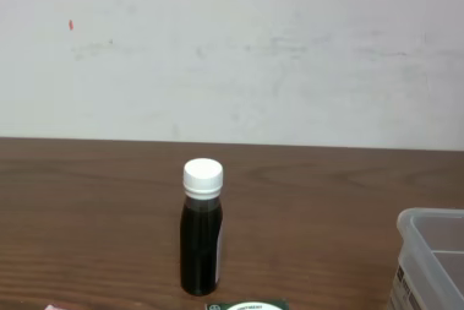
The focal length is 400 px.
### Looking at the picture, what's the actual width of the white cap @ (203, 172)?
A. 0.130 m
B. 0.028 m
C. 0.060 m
B. 0.028 m

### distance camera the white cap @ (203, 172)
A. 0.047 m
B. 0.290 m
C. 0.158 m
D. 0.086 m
B. 0.290 m

